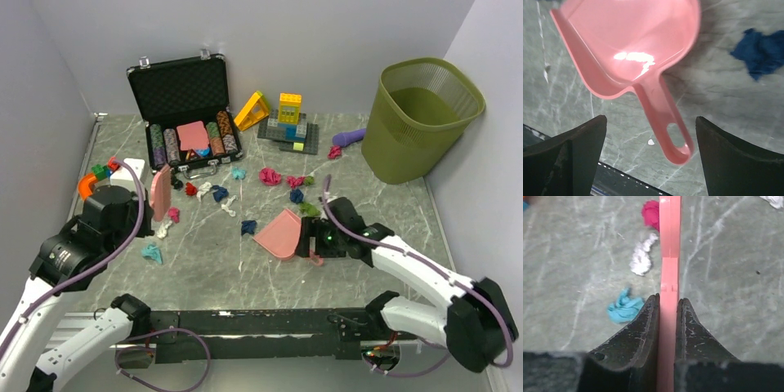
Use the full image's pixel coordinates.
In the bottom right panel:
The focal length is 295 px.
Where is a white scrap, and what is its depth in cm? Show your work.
Position in the image: (641, 256)
Edges: (637, 275), (647, 238)
Apparent size = sqrt((647 - 637)**2 + (275 - 238)**2) = 38 px
Real size ~ 5.2 cm
Distance = focal length * real size / apparent size = 295 * 5.2 / 38 = 40.4 cm
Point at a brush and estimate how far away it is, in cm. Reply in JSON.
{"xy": [671, 205], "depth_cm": 13.5}
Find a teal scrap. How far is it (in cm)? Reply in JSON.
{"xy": [624, 306], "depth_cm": 38.0}
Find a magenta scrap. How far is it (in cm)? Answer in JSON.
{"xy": [650, 213], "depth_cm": 40.4}
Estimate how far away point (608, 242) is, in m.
0.415
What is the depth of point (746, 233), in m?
0.421
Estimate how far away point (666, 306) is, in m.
0.127
